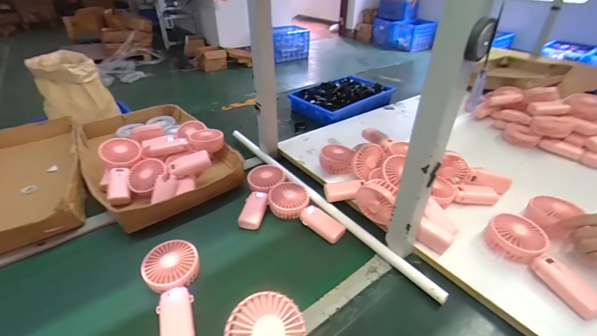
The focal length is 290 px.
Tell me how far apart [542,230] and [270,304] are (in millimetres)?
504

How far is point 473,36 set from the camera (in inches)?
11.92

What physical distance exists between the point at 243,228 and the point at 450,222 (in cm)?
40.3

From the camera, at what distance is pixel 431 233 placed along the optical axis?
19.98 inches

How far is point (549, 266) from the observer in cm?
46.9

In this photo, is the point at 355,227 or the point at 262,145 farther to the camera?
the point at 262,145

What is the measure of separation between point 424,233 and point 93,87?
182.1cm

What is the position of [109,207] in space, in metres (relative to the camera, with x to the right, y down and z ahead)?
(-0.378, 0.079, 0.584)

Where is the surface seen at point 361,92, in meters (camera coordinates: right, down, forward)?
(0.224, -0.268, 1.038)

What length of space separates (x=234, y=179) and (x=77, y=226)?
328mm

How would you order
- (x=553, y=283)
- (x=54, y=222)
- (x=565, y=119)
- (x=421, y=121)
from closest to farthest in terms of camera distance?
1. (x=421, y=121)
2. (x=553, y=283)
3. (x=54, y=222)
4. (x=565, y=119)

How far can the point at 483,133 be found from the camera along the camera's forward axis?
3.200 ft

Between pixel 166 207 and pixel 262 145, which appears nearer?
pixel 166 207

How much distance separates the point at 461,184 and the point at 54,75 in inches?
80.52

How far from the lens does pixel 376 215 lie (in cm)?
57.0

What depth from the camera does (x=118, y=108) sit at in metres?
1.81

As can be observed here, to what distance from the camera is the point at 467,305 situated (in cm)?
47.6

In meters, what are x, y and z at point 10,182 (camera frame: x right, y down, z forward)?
(-0.693, 0.034, 0.702)

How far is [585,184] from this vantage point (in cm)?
89.1

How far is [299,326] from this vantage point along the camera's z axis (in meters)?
0.33

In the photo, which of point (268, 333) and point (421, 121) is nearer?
point (268, 333)

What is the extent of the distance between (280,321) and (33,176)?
0.78 meters

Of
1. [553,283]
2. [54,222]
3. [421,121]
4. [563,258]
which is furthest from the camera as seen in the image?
[54,222]
